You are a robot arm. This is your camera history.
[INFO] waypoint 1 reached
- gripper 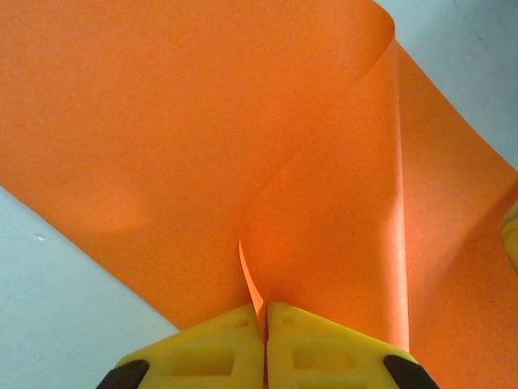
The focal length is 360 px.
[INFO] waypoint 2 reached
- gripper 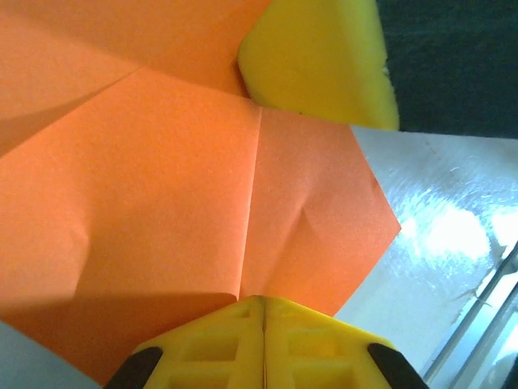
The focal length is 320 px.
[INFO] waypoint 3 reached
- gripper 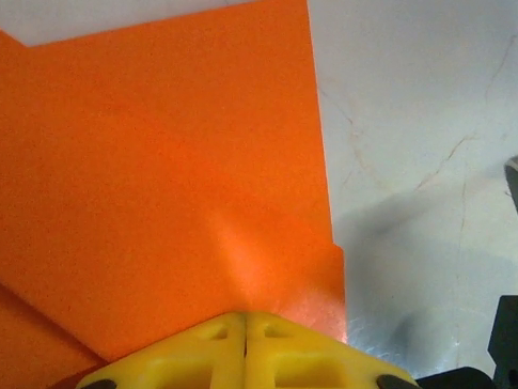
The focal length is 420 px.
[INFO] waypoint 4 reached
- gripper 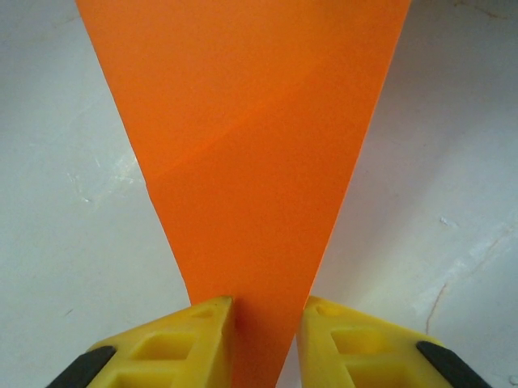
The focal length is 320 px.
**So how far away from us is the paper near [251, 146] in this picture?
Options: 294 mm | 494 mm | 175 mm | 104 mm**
104 mm

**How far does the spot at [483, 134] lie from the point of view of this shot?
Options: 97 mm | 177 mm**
97 mm

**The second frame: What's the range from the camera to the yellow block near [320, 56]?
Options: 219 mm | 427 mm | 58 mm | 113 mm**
58 mm

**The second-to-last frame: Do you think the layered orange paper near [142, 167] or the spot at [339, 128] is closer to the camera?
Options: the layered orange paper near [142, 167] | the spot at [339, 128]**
the layered orange paper near [142, 167]

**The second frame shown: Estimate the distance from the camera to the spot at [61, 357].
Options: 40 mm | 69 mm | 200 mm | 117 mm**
69 mm

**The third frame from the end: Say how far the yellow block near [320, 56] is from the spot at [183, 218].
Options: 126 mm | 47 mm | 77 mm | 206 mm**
47 mm

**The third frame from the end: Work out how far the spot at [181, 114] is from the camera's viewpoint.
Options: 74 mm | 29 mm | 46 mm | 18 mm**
74 mm

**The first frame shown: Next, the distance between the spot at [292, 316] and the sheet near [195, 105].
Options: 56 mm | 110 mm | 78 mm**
56 mm

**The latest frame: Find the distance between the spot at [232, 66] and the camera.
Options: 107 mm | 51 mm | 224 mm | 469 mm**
107 mm

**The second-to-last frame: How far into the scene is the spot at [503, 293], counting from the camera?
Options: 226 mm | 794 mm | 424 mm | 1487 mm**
226 mm

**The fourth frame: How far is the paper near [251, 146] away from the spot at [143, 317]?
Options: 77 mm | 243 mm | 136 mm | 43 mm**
77 mm

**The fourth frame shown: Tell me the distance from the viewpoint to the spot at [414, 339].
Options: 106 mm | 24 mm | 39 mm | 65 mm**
65 mm

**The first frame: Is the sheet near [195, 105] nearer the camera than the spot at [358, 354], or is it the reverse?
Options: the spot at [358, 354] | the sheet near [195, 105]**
the spot at [358, 354]

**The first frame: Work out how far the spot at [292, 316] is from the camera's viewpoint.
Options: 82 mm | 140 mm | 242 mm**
82 mm

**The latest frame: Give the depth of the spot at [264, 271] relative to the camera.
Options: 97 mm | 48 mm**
97 mm

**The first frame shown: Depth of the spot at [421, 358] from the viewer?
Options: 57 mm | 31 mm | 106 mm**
106 mm

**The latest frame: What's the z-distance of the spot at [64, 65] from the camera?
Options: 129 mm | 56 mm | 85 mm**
129 mm

